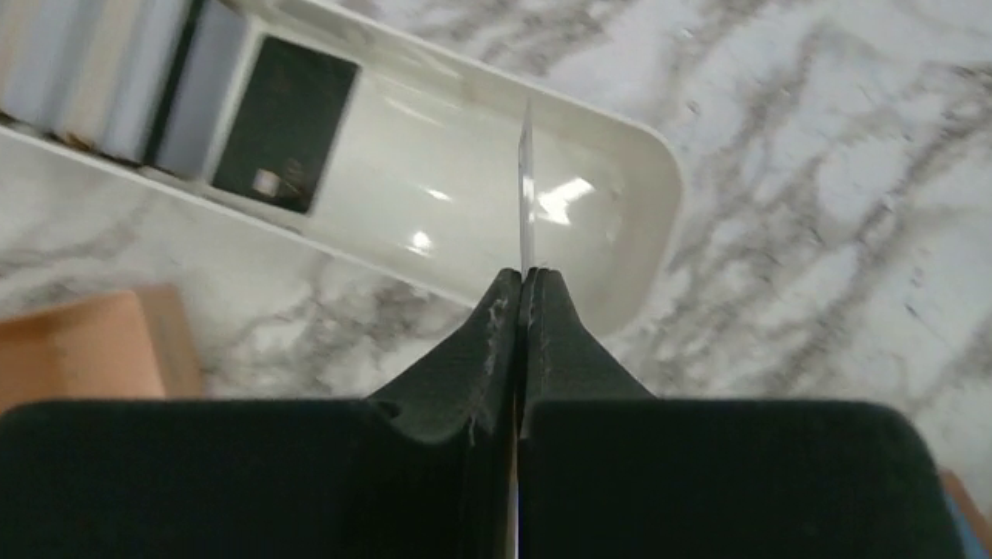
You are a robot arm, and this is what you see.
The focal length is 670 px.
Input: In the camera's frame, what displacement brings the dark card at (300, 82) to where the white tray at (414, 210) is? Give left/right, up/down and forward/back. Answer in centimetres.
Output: Right by 5.9 centimeters; down by 6.7 centimeters; forward by 0.7 centimeters
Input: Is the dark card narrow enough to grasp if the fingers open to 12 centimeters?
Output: Yes
